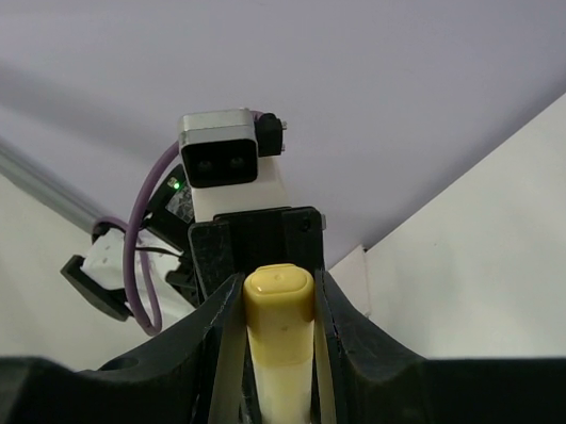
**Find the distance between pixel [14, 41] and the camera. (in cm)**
Estimated at 67.6 cm.

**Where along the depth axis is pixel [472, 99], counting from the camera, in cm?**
Roughly 62.2 cm.

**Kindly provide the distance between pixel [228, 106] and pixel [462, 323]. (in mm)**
Estimated: 464 mm.

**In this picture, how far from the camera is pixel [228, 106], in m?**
Roughly 0.678 m.

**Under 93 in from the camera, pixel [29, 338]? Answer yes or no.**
yes

